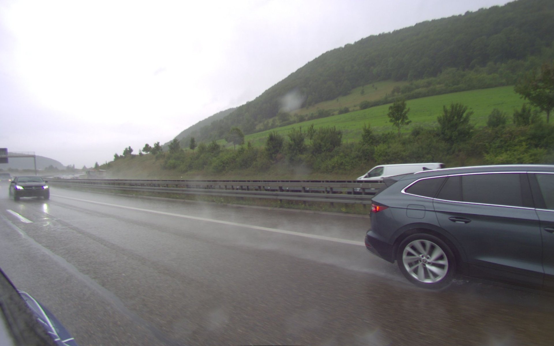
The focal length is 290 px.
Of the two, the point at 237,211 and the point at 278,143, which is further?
the point at 278,143

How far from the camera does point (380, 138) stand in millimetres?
37623

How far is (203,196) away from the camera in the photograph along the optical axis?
17.3m

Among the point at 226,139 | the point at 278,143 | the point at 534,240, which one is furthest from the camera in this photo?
the point at 226,139

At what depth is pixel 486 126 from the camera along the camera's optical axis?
30.4m

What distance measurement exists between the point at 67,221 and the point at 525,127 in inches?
1391

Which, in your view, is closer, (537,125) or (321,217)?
(321,217)

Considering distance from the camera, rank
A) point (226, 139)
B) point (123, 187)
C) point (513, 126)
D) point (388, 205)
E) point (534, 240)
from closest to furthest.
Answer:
point (534, 240) < point (388, 205) < point (123, 187) < point (513, 126) < point (226, 139)

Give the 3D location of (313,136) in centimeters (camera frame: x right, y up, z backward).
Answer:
(704, 595, -4958)

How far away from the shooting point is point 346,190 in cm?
1291

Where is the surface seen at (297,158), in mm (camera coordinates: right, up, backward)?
(3596, 1914, -42312)

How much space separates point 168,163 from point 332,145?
1872 inches

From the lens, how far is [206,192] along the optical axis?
1647 cm

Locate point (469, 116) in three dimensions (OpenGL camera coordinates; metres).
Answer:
(20.86, 5.78, -30.56)

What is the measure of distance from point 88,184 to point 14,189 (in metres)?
15.4

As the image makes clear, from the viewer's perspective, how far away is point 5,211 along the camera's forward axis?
521 inches

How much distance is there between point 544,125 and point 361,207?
31426 millimetres

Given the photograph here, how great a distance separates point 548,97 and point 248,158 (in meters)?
39.0

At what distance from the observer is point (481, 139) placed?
29035 mm

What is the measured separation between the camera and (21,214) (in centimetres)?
1209

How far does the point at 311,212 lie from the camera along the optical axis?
11.4 metres

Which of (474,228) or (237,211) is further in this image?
(237,211)

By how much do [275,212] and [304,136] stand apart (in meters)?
31.8
